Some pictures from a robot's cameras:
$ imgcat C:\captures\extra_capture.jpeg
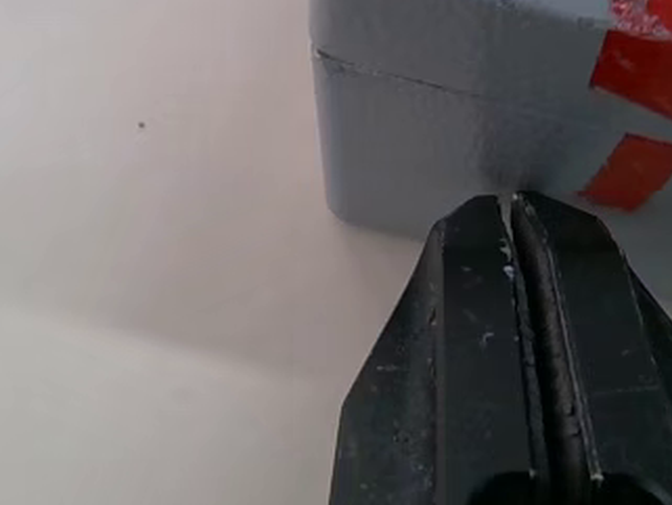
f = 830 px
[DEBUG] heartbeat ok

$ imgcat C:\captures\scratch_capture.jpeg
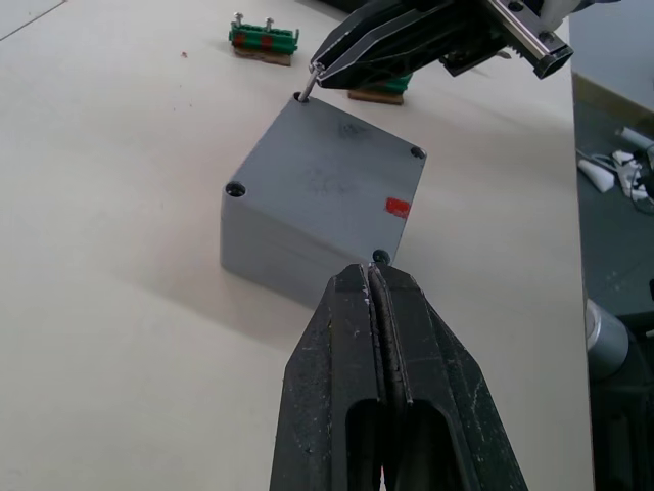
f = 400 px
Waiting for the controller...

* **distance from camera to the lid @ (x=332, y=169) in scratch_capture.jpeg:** 16.5 centimeters
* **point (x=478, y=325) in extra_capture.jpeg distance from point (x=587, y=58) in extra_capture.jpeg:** 2.6 centimeters
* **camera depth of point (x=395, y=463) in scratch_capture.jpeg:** 6.2 centimeters
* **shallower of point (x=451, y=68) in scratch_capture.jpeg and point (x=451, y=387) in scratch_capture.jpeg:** point (x=451, y=387) in scratch_capture.jpeg
